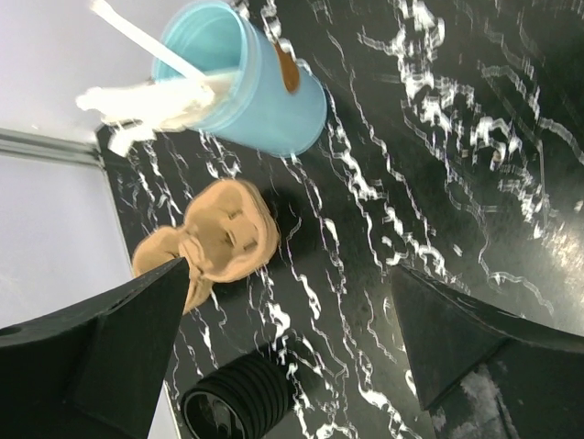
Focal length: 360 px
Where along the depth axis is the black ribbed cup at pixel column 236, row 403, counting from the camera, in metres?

Close to 0.357 metres.

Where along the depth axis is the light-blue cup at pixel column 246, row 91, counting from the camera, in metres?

Close to 0.294 metres.

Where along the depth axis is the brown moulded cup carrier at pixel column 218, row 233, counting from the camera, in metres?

Close to 0.445 metres.

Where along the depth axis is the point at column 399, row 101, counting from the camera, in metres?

Close to 0.375 metres.

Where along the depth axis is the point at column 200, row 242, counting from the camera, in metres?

Close to 0.421 metres.

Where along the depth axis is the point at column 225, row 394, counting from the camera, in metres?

Close to 0.359 metres.

